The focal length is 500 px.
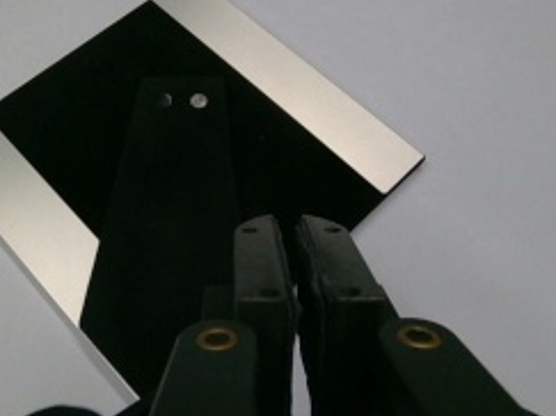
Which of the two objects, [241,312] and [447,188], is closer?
[241,312]

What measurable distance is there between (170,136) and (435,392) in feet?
0.602

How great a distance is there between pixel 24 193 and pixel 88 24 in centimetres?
9.8

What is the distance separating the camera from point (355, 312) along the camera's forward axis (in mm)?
76

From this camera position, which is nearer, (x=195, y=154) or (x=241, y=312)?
(x=241, y=312)

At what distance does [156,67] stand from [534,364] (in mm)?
210

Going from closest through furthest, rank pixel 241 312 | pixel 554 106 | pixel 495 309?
pixel 241 312 → pixel 495 309 → pixel 554 106

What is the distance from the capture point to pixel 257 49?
9.85 inches

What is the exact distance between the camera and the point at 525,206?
0.226 m

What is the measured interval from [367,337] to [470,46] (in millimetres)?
226

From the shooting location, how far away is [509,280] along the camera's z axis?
21.1 centimetres

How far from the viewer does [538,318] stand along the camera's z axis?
0.206m

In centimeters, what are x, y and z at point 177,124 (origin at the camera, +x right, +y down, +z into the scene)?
(-4.6, -3.8, 22.4)

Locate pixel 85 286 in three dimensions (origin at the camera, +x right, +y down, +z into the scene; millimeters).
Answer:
(-78, 32, 196)

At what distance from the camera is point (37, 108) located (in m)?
0.227

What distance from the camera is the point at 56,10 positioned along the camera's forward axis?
254 mm

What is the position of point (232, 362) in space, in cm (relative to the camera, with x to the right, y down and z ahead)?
(-0.6, 2.0, 6.4)

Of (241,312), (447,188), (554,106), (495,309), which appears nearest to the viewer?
(241,312)

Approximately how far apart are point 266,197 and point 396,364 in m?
0.155

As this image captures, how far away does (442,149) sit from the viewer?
0.769 feet

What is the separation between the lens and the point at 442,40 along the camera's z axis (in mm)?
261

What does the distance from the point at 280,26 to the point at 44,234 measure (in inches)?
6.06
